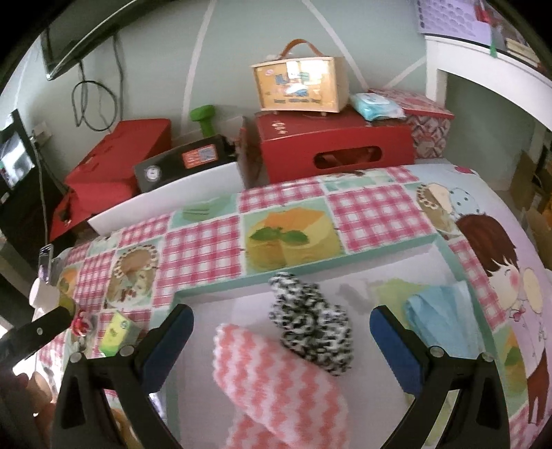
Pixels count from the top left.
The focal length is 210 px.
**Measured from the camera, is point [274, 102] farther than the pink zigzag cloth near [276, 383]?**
yes

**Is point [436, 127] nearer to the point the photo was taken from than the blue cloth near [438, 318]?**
no

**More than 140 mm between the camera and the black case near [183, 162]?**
yes

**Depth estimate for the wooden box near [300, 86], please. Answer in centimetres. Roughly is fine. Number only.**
37

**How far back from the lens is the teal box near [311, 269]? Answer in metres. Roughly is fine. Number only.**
0.20

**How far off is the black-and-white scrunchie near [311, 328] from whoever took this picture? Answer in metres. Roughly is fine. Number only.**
0.16

